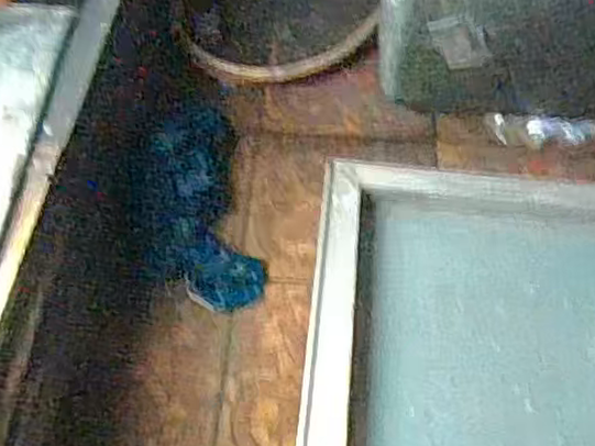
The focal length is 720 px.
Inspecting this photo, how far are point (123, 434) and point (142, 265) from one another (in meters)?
0.15

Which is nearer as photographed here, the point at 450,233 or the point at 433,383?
the point at 433,383

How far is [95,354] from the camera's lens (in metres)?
0.60

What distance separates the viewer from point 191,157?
2.568 ft

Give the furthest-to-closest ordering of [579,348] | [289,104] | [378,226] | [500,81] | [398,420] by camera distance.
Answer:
[289,104] → [500,81] → [378,226] → [579,348] → [398,420]

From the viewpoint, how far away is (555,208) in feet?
2.44

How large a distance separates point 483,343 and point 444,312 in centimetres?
4.3

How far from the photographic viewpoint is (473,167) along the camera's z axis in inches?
31.05

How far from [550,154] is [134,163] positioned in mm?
458

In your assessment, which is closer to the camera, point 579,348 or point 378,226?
point 579,348

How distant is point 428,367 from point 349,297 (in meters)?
0.09

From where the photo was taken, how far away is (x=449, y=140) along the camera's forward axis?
0.82 meters

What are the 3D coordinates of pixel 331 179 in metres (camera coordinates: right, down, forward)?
(0.035, -0.045, 0.745)

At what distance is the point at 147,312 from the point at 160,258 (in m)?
0.05

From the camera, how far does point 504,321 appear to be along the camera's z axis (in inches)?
25.51

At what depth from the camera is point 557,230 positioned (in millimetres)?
726

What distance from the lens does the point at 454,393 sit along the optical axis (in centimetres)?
58.7

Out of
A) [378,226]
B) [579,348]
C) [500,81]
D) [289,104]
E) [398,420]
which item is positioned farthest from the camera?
[289,104]

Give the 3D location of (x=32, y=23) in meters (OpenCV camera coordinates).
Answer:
(-0.246, -0.186, 0.685)

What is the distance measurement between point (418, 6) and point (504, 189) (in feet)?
0.70

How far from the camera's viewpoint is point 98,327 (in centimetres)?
61.5

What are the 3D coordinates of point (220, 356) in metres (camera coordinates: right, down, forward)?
(-0.066, 0.116, 0.639)

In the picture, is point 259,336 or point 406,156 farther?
point 406,156
